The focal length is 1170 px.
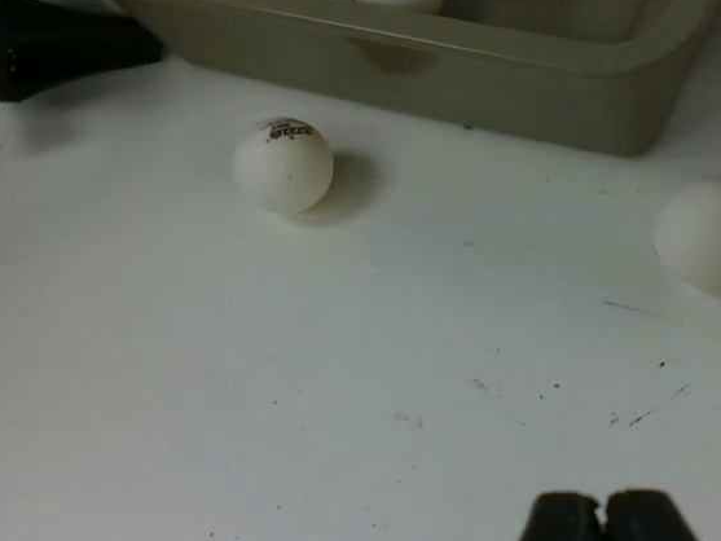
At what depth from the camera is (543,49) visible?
1.326 feet

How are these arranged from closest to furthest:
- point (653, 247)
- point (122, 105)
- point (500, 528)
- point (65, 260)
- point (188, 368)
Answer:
point (500, 528) < point (653, 247) < point (188, 368) < point (65, 260) < point (122, 105)

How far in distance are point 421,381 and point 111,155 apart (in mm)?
208

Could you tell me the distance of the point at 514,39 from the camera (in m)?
0.41

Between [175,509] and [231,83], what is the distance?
8.55 inches

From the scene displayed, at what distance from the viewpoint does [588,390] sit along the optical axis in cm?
42.6

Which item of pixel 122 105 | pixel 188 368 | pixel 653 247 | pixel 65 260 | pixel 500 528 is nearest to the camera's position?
pixel 500 528

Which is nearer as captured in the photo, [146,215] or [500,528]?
[500,528]

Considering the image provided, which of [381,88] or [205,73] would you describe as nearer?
[381,88]

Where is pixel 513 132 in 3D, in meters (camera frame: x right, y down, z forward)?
(0.065, -0.059, 0.499)

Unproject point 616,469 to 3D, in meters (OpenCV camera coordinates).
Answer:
(0.089, 0.070, 0.405)

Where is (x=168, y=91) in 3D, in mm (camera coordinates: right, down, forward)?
(-90, -86, 589)

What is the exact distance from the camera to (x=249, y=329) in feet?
1.61

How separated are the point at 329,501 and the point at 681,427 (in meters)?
0.13

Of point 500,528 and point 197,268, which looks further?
point 197,268

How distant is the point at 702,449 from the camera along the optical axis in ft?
1.30

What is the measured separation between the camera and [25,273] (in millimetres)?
548

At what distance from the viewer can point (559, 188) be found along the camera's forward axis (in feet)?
1.58

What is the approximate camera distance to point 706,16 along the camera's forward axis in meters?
0.39

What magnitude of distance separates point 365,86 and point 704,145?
149 millimetres

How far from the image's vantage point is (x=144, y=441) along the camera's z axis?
477 mm

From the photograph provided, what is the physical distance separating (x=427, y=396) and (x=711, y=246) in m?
0.12
